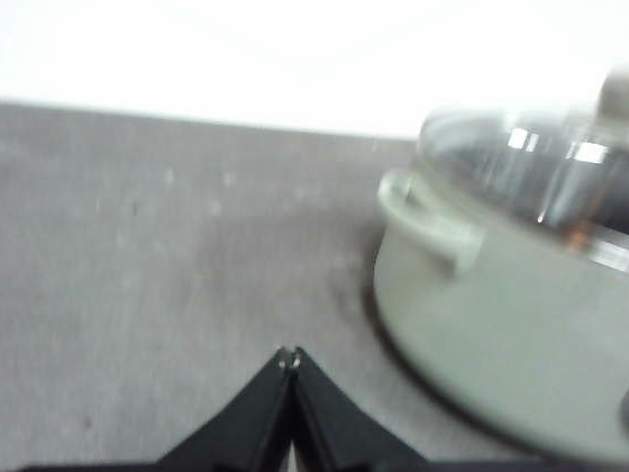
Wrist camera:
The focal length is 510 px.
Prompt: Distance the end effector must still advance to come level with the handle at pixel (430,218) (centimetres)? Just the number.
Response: 17.0

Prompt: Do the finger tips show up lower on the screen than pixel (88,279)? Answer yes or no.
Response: Yes

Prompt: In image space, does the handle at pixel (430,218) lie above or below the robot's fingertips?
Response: Above

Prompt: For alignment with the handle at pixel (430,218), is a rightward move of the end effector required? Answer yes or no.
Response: Yes

